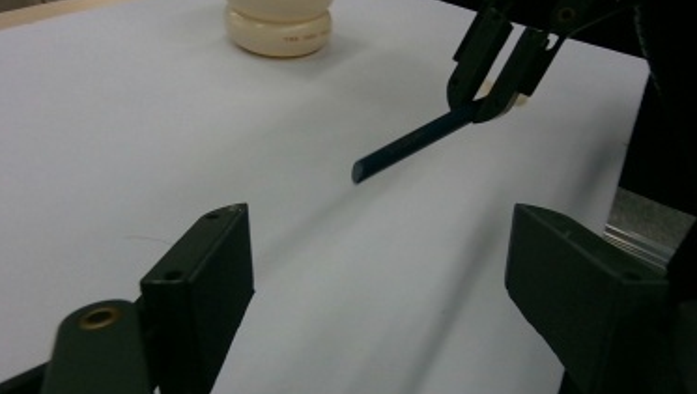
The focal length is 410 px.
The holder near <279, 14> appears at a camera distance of 33.5cm.
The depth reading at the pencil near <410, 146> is 14.0cm.
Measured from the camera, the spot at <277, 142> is 28.0cm away.
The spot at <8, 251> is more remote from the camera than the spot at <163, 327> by 12.5cm.
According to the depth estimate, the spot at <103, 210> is 21.8cm from the camera.
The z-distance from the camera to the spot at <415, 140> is 14.1cm.
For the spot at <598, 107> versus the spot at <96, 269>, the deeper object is the spot at <598, 107>.
